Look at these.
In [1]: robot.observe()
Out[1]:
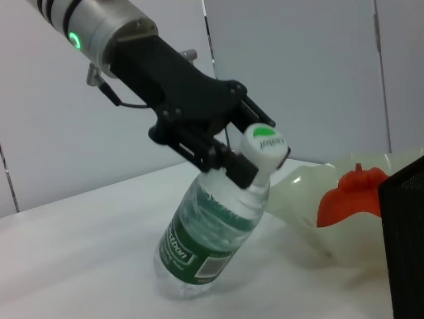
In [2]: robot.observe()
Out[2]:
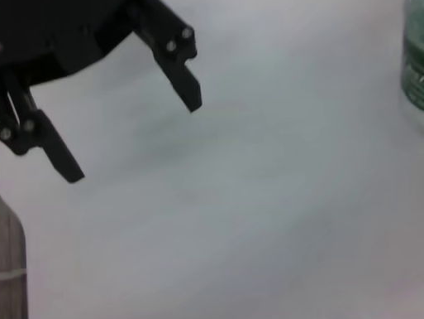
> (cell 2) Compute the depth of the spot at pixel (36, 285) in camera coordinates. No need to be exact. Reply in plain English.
Somewhere near 14 inches.
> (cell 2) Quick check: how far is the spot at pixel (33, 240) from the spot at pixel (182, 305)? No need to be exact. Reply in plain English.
Best guess: 5 inches.
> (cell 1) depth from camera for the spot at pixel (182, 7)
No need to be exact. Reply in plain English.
I'd estimate 37 inches.
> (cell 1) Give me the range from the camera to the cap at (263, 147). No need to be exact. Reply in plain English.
14 inches, roughly.
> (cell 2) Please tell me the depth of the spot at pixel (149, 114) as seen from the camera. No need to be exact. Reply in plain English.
That's 15 inches.
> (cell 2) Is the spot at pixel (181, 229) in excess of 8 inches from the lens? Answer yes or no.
yes
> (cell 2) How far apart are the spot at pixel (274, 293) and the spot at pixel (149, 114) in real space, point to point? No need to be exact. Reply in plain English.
7 inches
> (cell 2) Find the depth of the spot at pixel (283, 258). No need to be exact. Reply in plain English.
Maybe 12 inches.
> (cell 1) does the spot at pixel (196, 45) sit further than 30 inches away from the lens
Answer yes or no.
yes
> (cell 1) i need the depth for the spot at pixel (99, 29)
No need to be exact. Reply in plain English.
Somewhere near 14 inches.
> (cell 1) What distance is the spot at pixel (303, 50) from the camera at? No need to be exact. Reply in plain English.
Roughly 30 inches.
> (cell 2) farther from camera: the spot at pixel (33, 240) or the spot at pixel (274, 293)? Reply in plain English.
It's the spot at pixel (33, 240).
